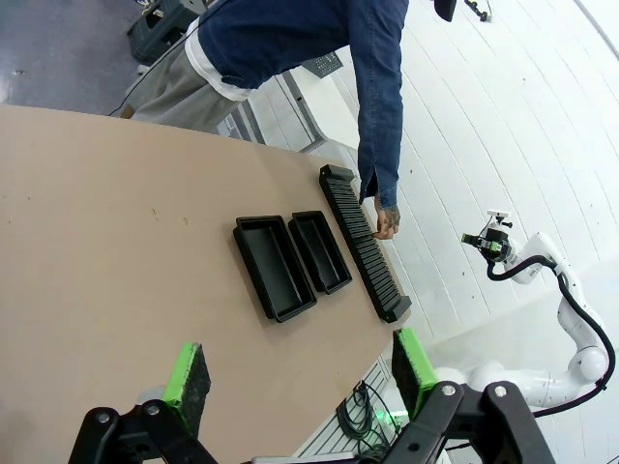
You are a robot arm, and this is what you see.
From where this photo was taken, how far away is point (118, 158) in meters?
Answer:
Depth: 0.447m.
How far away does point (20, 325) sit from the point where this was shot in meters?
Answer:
That's 0.255m.
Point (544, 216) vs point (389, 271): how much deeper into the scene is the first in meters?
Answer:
Approximately 0.546m.
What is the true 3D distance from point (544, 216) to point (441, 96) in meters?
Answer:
Roughly 0.899m in a straight line.
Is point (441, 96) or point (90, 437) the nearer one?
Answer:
Point (90, 437) is nearer the lens.
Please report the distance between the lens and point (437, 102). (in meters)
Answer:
Roughly 1.852m from the viewpoint.
